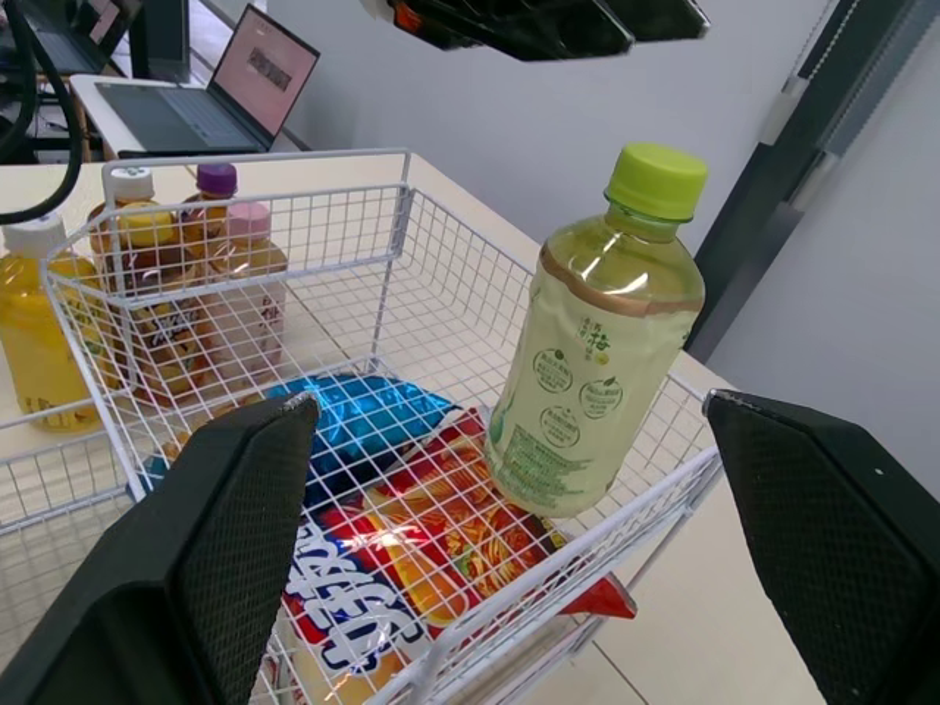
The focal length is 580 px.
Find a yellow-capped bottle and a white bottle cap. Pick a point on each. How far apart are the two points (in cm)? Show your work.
Yellow-capped bottle: pixel (619, 290), depth ≈ 18.5 cm
White bottle cap: pixel (132, 182), depth ≈ 37.9 cm
Gap in the image plane ≈ 28.9 cm
Depth gap = 37.9 - 18.5 = 19.4 cm
Distance = sqrt(gap in the image plane^2 + depth gap^2) = sqrt(28.9^2 + 19.4^2) = 34.8 cm
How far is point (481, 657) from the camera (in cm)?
19.8
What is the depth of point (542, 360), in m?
0.21
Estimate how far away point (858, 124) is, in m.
0.63
